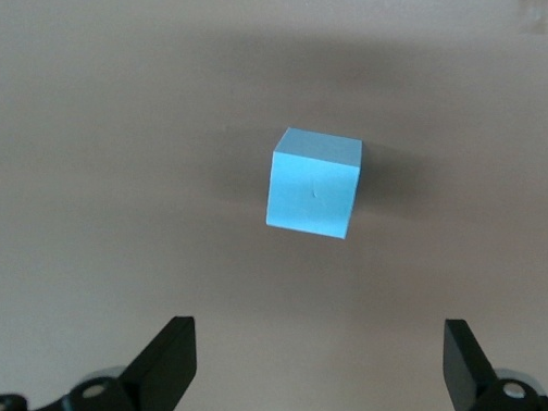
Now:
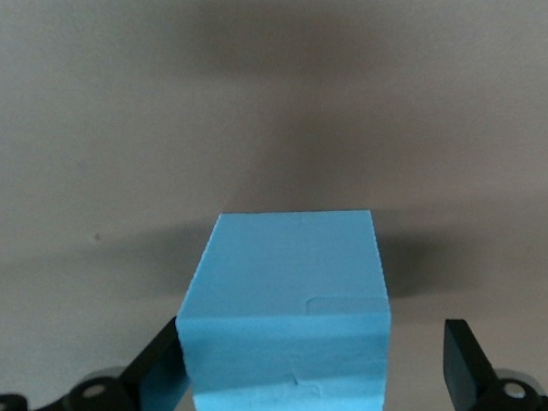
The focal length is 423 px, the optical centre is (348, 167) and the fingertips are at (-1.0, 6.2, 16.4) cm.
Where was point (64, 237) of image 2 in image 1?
[211, 124]
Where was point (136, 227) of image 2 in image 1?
[246, 126]
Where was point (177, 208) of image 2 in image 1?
[269, 120]
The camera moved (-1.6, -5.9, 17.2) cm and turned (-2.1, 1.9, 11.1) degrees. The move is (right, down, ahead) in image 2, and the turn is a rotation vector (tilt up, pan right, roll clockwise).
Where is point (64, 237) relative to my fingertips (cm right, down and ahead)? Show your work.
Match in image 1: (211, 124)
Lens distortion: small
With the camera's turn undone = (211, 124) rotated by (2.1, -1.9, -11.1) degrees = (188, 137)
Parallax in x = 188 - 64 = 124 px
Pixels from centre = 188 - 348 = -160 px
Depth = (focal length * move right - pixels from centre * move ahead) / parallax = (423 * (-1.6) - (-160) * 17.2) / 124 = (-676.8 - (-2752)) / 124 = 2075.2 / 124 = 16.7 cm
Right of the camera = (x - centre x) * depth / focal length = (64 - 348) * 16.7 / 423 = -11.2 cm
Down from the camera = (y - centre y) * depth / focal length = (237 - 167) * 16.7 / 423 = 2.8 cm
From the fingertips = (right, down, depth) - fingertips = (-11.2, 2.8, 16.7) - (-1.0, 6.2, 16.4) = (-10.2, -3.4, 0.3) cm
Between the fingers? no
